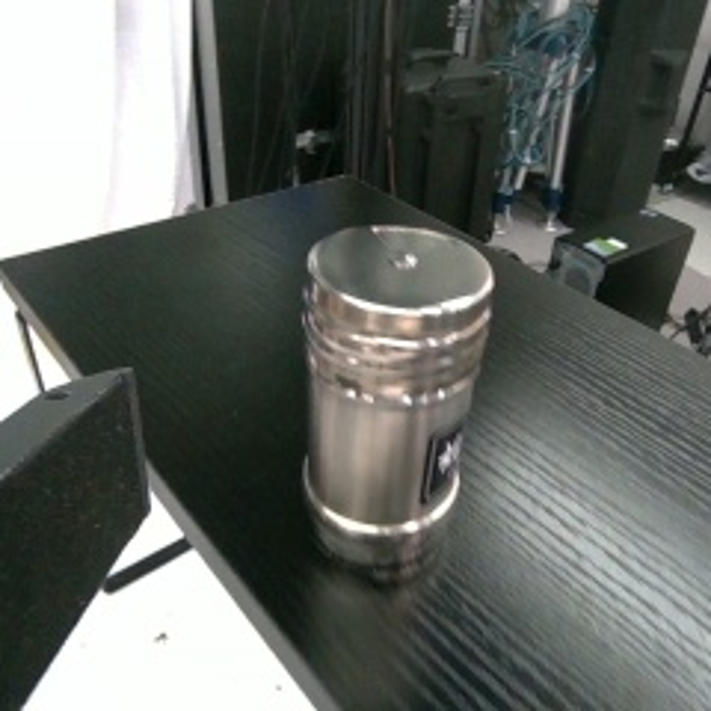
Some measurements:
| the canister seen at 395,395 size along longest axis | 9.1 cm |
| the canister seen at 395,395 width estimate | 3.6 cm |
